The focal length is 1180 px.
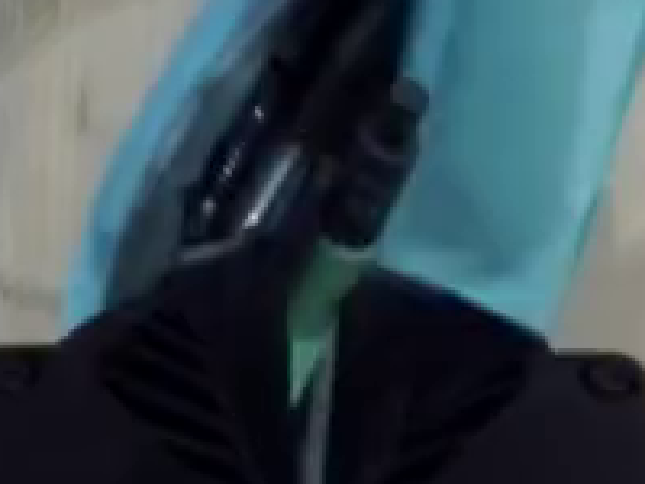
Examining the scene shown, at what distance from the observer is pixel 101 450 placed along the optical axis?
5.64 inches

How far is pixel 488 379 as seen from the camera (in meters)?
0.152

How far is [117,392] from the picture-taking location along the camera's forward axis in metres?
0.153

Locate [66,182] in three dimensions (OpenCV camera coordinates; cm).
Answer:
(-6.7, -1.6, 30.8)

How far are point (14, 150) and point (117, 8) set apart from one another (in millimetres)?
48

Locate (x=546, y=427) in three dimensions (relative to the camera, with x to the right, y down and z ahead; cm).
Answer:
(2.7, 2.2, 14.4)

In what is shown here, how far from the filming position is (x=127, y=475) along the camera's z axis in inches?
5.47

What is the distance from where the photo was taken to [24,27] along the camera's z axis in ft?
0.964

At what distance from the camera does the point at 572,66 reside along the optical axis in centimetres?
22.6

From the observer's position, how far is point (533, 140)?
0.225 m

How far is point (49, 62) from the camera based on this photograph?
297 mm
